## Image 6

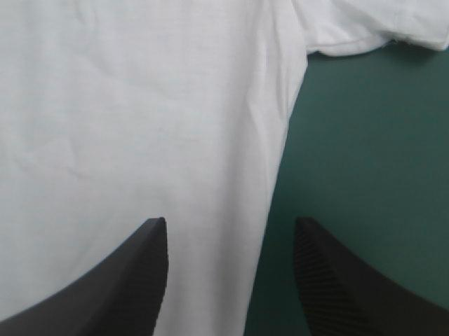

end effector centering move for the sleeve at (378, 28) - Right 7.6 centimetres / up 6.9 centimetres.
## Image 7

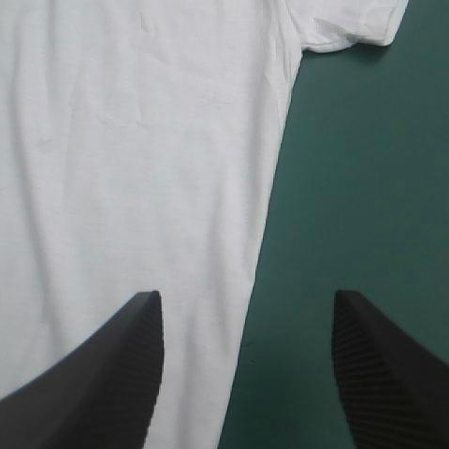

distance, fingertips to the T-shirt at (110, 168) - 21.7 centimetres.
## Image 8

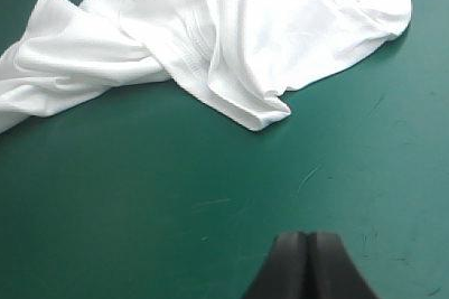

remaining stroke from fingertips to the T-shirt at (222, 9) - 33.0 centimetres.
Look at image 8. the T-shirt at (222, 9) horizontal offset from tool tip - Left 6.1 centimetres.
